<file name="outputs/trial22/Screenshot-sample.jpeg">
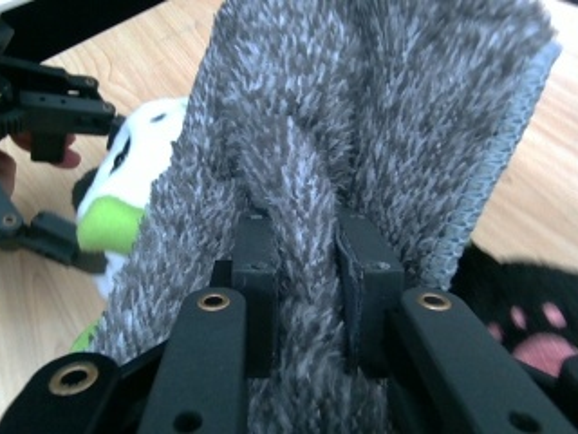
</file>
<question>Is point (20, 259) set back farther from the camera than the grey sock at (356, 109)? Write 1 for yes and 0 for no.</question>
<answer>1</answer>
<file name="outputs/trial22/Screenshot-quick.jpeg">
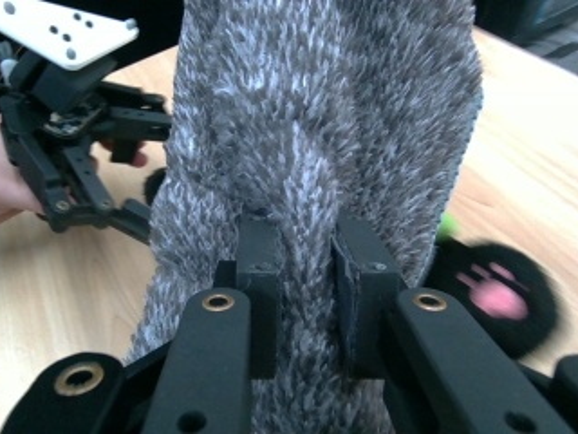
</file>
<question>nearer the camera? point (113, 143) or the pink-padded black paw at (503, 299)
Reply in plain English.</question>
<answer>Closer: the pink-padded black paw at (503, 299)</answer>
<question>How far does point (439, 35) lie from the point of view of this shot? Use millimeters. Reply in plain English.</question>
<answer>Approximately 107 millimetres.</answer>
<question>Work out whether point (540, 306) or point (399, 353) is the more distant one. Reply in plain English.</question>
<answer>Farther: point (540, 306)</answer>
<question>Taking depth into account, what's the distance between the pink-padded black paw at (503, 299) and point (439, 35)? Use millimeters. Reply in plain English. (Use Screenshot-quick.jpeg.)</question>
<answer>My estimate is 90 millimetres.</answer>
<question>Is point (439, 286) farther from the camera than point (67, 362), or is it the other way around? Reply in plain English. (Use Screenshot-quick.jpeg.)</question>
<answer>That's point (439, 286).</answer>
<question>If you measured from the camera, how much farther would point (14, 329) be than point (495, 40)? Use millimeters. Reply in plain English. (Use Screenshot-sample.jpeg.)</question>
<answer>Something like 146 millimetres.</answer>
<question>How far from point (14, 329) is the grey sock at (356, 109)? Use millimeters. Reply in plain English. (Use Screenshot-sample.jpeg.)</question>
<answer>About 250 millimetres, straight-line.</answer>
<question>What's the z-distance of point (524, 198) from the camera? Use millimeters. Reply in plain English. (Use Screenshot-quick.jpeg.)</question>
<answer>I'd estimate 313 millimetres.</answer>
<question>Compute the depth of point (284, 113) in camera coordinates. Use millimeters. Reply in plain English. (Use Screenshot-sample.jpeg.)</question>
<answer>Maybe 107 millimetres.</answer>
